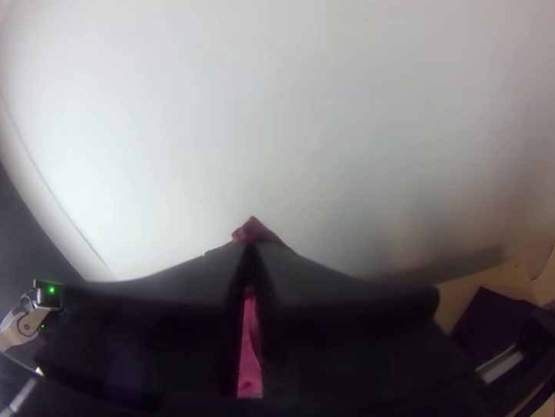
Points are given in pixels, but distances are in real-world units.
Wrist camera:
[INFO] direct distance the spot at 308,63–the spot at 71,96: 0.688 meters.
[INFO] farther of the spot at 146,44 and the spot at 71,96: The spot at 71,96.
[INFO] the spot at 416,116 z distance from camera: 0.419 meters.
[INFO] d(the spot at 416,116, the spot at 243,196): 0.414 meters.
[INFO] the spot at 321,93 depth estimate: 0.435 meters.
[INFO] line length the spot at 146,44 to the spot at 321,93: 0.386 meters.
